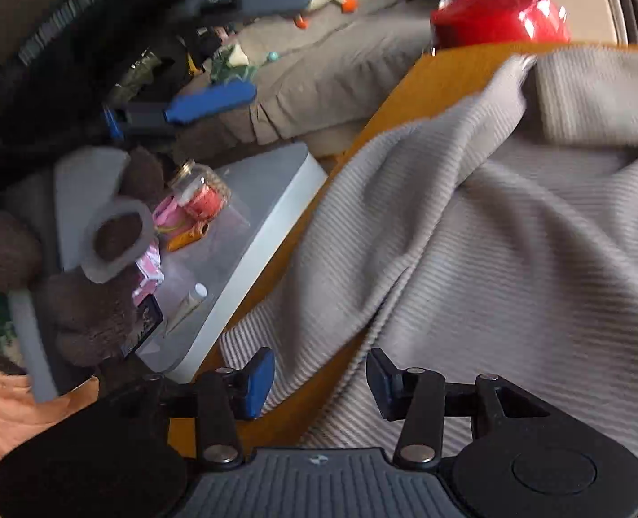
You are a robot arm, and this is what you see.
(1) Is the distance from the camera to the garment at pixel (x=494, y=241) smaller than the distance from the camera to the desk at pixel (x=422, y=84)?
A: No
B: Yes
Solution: B
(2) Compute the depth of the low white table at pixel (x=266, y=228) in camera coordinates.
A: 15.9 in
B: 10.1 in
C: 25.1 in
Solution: C
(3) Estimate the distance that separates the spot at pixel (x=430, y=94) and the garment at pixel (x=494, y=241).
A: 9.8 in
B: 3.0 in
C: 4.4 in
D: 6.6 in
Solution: A
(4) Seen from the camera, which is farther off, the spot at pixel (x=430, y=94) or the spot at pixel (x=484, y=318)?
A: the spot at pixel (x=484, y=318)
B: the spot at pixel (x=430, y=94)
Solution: B
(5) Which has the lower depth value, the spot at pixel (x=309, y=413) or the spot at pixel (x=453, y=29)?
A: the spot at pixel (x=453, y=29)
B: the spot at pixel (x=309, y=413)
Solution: B
